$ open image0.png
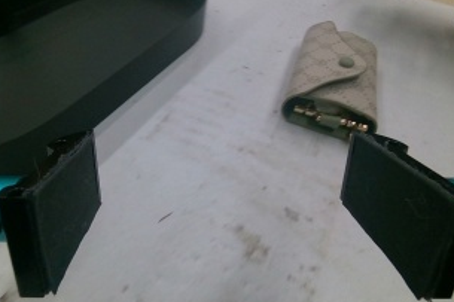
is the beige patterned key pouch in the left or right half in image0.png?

Right

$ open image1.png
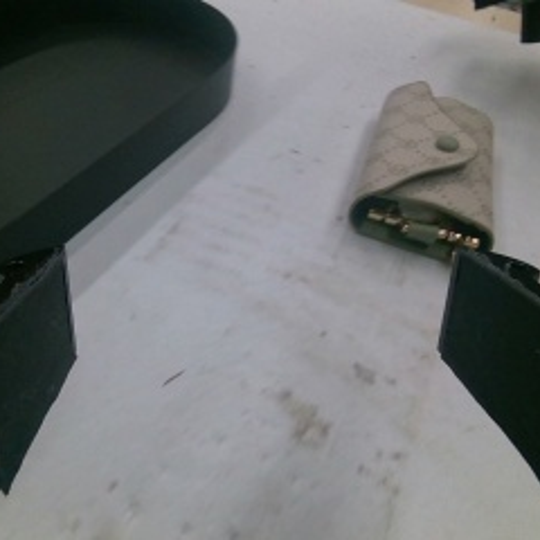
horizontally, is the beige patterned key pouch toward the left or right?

Right

